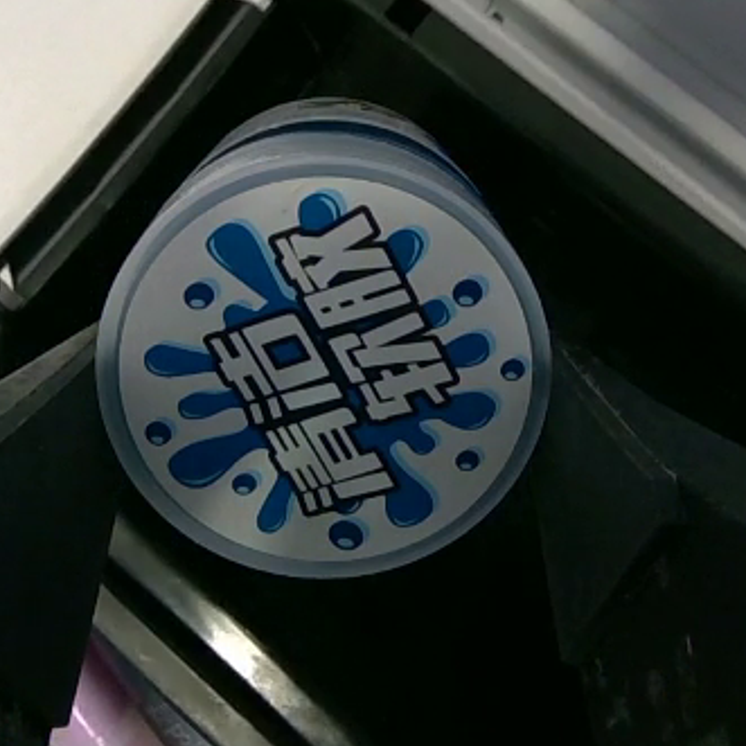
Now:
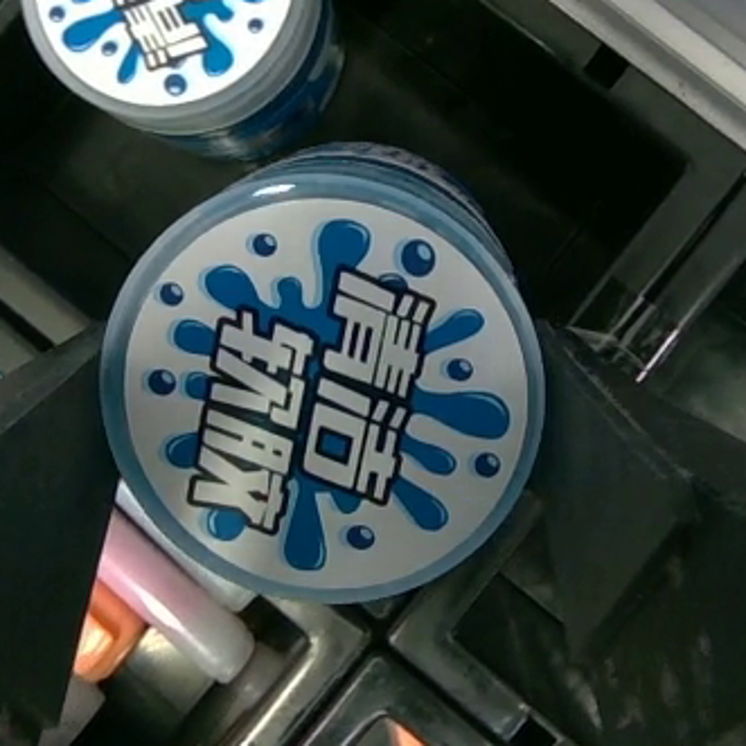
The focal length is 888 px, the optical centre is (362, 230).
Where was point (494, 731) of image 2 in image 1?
out of view
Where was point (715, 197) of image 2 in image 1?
out of view
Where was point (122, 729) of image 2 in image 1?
out of view
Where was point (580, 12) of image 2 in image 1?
[705, 178]
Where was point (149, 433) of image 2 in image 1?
moved
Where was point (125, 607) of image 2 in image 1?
out of view
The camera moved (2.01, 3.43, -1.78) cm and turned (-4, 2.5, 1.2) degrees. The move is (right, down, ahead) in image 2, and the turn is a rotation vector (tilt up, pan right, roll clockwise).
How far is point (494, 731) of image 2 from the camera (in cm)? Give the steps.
Same point in image 1: out of view, so can't triangulate
Estimated depth ≈ 17.0 cm
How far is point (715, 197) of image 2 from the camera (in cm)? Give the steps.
Same point in image 1: out of view, so can't triangulate
Estimated depth ≈ 17.6 cm
